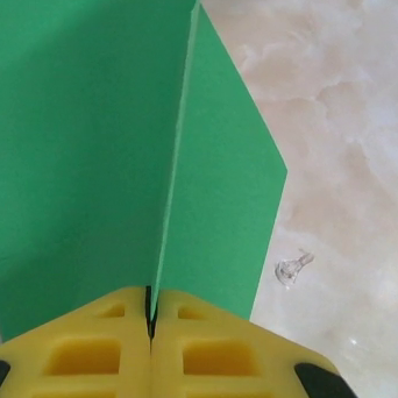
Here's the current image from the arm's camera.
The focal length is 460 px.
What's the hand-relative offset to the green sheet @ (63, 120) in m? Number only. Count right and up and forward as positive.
(-0.026, 0.021, 0.052)
